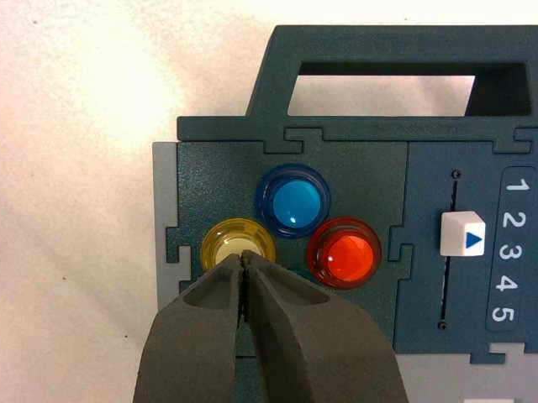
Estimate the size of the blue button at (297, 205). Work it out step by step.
True size: about 2.0 cm
Opposite edges: (297, 180), (297, 227)
Size in the image = 227 - 180 = 47 px
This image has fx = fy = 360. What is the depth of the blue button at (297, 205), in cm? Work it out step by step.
Depth = focal length * true size / size in the image = 360 * 2.0 / 47 = 15.3 cm
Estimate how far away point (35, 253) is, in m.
0.25
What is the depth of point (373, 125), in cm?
15.4
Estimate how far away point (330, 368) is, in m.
0.07
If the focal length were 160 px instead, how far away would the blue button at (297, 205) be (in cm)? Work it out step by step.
Depth = focal length * true size / size in the image = 160 * 2.0 / 47 = 6.8 cm
